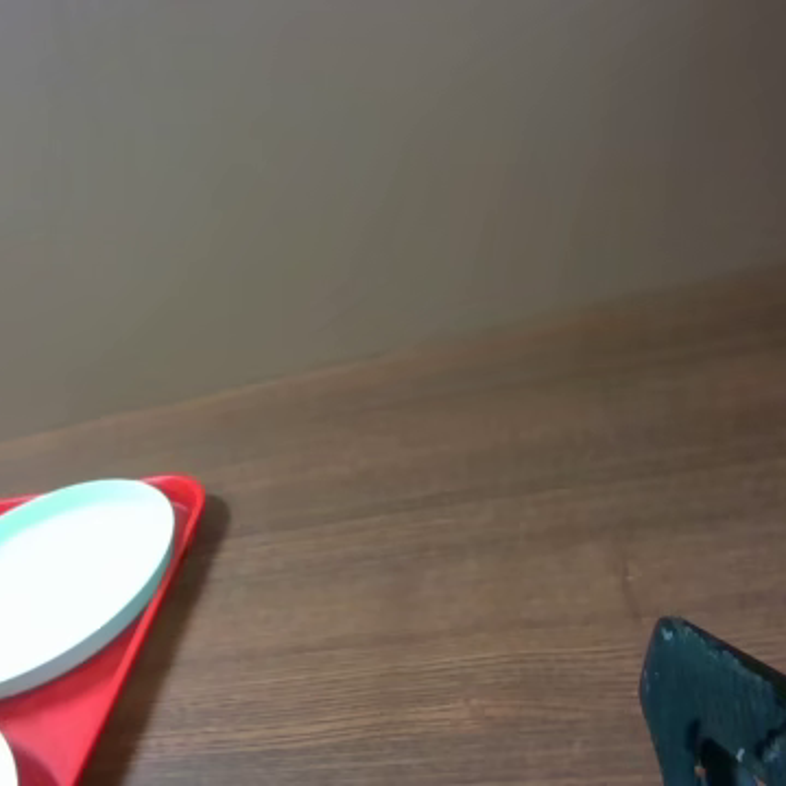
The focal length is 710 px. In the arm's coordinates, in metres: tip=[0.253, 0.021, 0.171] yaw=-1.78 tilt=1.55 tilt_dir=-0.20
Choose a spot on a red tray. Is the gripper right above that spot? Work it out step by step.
Red tray: at (51, 719)
Spot straight below the gripper: below the picture
Offset right in the picture: about -0.184 m
Offset up in the picture: about 0.170 m
Picture right, in the arm's axes = (cos(yaw), sin(yaw)) = (cos(-1.78), sin(-1.78)) = (-0.208, -0.978)
Picture up, in the arm's axes = (-sin(yaw), cos(yaw)) = (0.978, -0.208)
Move = offset right * picture right + offset up * picture up = -0.184 * (-0.208, -0.978) + 0.170 * (0.978, -0.208) = (0.205, 0.145) m
New position = tip + move = (0.253, 0.021) + (0.205, 0.145) = (0.458, 0.166) m
Distance to move = sqrt(0.205^2 + 0.145^2) = 0.251 m
Lined up (within 0.02 m)? 0.251 >= 0.02, so no
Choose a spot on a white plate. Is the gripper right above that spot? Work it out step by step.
White plate: at (44, 581)
Spot straight below the gripper: below the picture
Offset right in the picture: about -0.228 m
Offset up in the picture: about 0.282 m
Picture right, in the arm's axes = (cos(yaw), sin(yaw)) = (cos(-1.78), sin(-1.78)) = (-0.208, -0.978)
Picture up, in the arm's axes = (-sin(yaw), cos(yaw)) = (0.978, -0.208)
Move = offset right * picture right + offset up * picture up = -0.228 * (-0.208, -0.978) + 0.282 * (0.978, -0.208) = (0.323, 0.164) m
New position = tip + move = (0.253, 0.021) + (0.323, 0.164) = (0.576, 0.185) m
Distance to move = sqrt(0.323^2 + 0.164^2) = 0.362 m
Lined up (within 0.02 m)? 0.362 >= 0.02, so no
